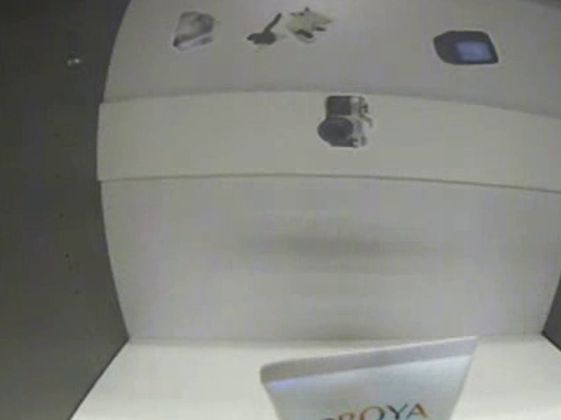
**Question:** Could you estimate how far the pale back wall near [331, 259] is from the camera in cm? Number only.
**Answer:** 29.9

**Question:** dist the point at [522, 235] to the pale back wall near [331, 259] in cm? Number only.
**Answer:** 14.4

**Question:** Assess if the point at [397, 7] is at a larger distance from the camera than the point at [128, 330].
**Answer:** no

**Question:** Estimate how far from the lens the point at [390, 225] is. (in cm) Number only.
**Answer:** 29.1

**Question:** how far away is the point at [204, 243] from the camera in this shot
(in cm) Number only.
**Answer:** 30.5

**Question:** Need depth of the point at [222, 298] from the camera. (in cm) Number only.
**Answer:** 31.2

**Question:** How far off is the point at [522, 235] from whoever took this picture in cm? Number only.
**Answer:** 28.2

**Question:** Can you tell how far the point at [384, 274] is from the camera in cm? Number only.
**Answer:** 29.8

